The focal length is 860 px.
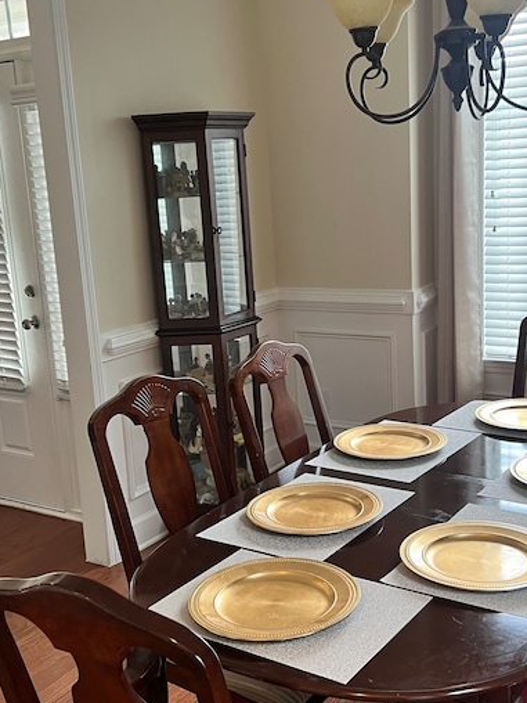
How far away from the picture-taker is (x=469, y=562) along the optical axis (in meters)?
1.73

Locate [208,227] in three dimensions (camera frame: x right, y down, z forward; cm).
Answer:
(-23, -51, 351)

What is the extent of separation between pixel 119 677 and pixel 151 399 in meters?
1.11

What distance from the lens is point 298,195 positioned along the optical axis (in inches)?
165

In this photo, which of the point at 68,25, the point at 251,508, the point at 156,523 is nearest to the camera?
the point at 251,508

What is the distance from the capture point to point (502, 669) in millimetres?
1396

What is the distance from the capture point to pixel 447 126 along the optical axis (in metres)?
3.87

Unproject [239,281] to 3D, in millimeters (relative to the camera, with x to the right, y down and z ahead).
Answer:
(-102, -306, 3754)

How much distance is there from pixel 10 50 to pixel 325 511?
2669 millimetres

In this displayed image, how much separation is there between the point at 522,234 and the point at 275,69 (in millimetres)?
1413

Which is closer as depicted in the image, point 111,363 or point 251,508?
point 251,508

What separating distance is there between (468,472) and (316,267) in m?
2.14

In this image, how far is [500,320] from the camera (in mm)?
4075

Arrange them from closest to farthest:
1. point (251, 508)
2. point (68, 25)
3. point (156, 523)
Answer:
point (251, 508), point (68, 25), point (156, 523)

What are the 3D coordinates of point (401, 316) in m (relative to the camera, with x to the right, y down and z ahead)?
(0.65, -0.17, 4.00)

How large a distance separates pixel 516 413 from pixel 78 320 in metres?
1.69

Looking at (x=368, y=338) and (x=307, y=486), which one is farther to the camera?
(x=368, y=338)

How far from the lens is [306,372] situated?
2692 mm

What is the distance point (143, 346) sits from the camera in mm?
3583

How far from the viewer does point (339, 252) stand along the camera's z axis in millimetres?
4126

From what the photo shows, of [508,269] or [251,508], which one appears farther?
[508,269]

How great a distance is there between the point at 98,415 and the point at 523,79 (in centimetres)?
271

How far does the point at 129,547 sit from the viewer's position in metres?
2.04
